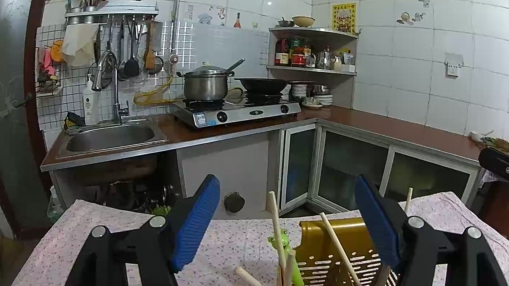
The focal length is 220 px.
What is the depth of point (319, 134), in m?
1.443
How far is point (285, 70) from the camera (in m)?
1.886
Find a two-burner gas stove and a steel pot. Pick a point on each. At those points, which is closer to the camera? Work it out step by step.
Two-burner gas stove: pixel (195, 113), depth ≈ 93.6 cm
Steel pot: pixel (206, 82), depth ≈ 105.8 cm
Compare the depths: 93.6 < 105.8
Closer: two-burner gas stove
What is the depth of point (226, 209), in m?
1.147
